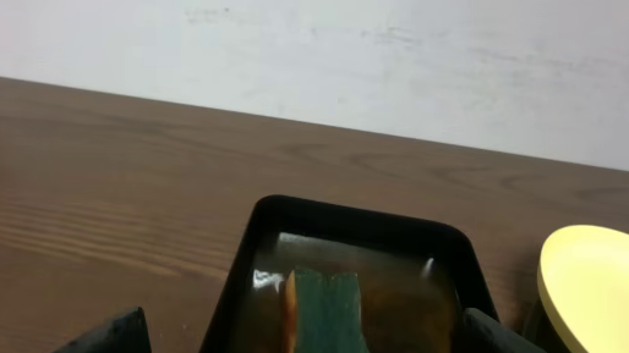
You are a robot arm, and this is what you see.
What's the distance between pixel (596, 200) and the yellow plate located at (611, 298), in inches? About 10 in
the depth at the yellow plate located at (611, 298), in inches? About 13 in
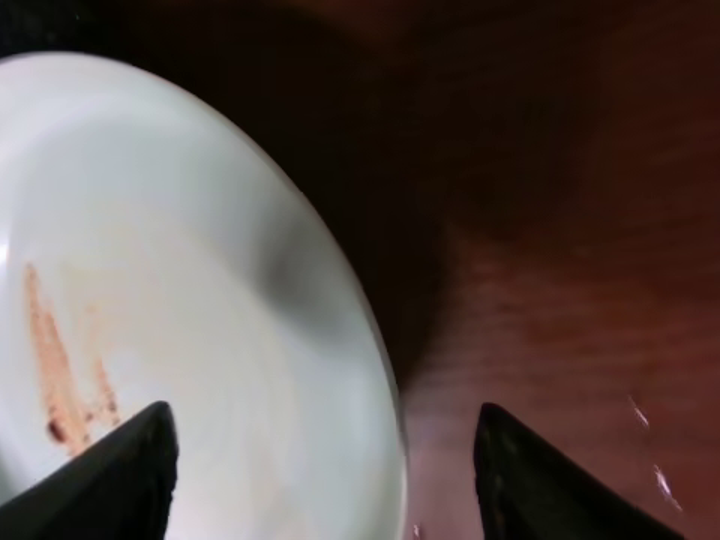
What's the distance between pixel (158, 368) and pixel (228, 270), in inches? About 2 in
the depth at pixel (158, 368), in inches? About 6 in
